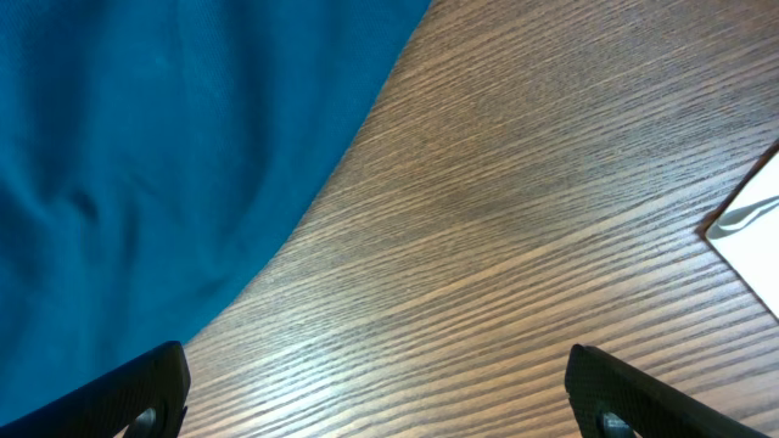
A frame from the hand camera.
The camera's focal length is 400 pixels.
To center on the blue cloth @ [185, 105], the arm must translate left.
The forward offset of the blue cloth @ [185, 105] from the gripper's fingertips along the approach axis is 10 centimetres.
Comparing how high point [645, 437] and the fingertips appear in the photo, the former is lower.
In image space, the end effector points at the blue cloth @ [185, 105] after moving up.
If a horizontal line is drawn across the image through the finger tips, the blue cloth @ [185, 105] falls above it.
